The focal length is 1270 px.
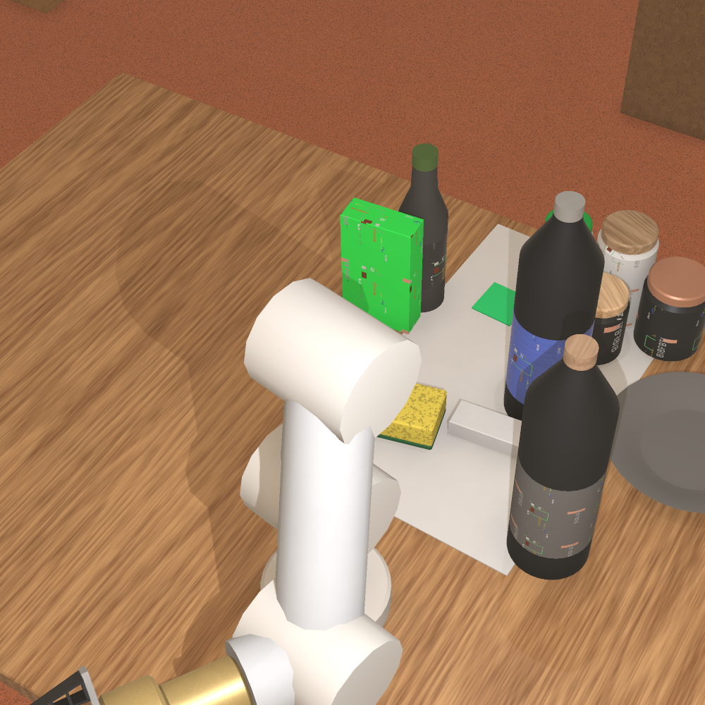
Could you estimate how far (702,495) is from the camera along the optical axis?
4.553ft

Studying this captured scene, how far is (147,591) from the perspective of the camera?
52.23 inches

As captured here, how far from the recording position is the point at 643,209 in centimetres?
307.9

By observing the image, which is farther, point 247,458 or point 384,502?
point 247,458

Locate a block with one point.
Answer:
(486, 428)

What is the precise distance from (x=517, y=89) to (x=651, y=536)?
7.369 feet

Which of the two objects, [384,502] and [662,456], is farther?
[662,456]

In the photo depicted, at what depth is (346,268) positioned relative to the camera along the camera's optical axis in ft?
5.047

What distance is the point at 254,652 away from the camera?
3.479 ft

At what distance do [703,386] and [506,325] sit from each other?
249 mm

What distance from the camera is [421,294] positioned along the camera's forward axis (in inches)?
61.84

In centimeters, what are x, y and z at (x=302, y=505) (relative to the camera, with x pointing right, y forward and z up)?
(-4.1, 105.3, -12.7)

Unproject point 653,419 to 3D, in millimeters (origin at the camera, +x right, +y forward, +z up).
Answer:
(347, 1467, -78)

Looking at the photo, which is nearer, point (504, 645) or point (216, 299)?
point (504, 645)

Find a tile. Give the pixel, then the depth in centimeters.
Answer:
[497,303], 160.0 centimeters

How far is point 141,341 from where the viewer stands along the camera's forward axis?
61.83 inches

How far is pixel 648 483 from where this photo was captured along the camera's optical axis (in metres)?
1.394

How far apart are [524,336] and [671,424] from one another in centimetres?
22.9

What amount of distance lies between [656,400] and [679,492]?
0.428ft
